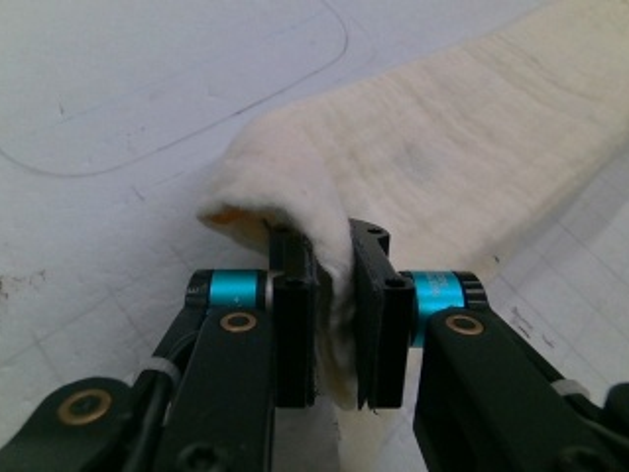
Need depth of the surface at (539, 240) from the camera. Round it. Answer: around 16 cm
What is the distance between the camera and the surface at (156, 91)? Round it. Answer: around 14 cm
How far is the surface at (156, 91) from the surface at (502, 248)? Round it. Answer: around 13 cm
